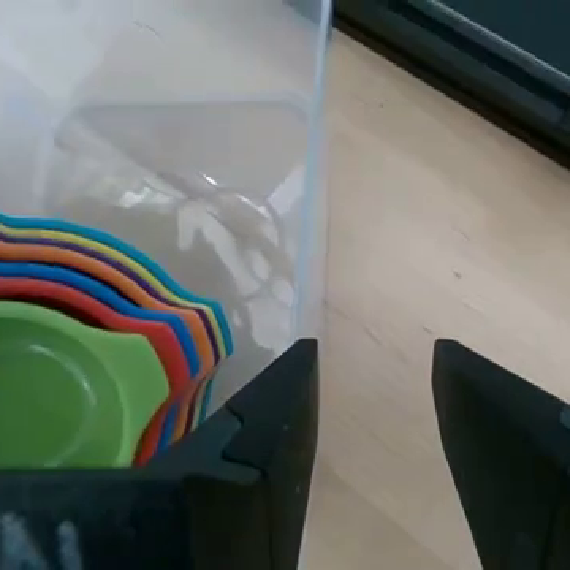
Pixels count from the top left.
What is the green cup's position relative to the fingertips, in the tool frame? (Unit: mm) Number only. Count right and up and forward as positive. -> -76, +4, -1
